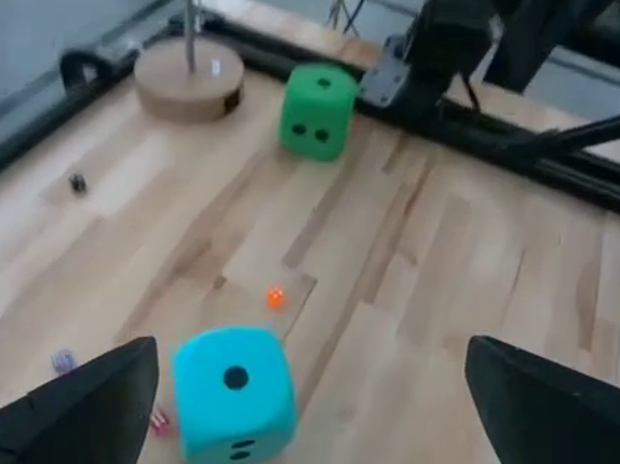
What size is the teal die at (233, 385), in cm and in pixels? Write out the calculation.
True span ~ 9.7 cm
Opposite edges: (225, 329), (244, 462)
Span in pixels = sqrt((244 - 225)**2 + (462 - 329)**2) = 134 px
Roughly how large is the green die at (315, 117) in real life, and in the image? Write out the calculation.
True span ~ 10.5 cm
Opposite edges: (307, 156), (326, 65)
Span in pixels = sqrt((326 - 307)**2 + (156 - 65)**2) = 93 px
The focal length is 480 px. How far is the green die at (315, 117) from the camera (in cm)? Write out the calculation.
Distance from the camera = focal length * true span / span in pixels = 480 * 10.5 / 93 = 54.2 cm
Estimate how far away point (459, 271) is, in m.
0.503
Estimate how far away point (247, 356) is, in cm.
33.7
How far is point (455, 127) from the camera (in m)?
0.614
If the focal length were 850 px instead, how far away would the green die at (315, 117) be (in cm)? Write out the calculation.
Distance from the camera = focal length * true span / span in pixels = 850 * 10.5 / 93 = 96.0 cm
